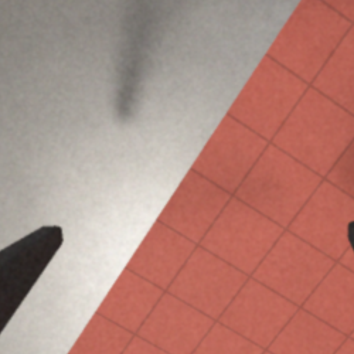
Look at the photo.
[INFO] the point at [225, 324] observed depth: 21.6 cm
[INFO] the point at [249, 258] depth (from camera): 20.4 cm
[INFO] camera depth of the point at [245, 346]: 21.8 cm
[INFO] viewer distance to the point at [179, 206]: 20.2 cm
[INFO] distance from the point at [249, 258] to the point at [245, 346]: 5.0 cm
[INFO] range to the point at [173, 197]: 20.1 cm
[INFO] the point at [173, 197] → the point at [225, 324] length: 7.2 cm
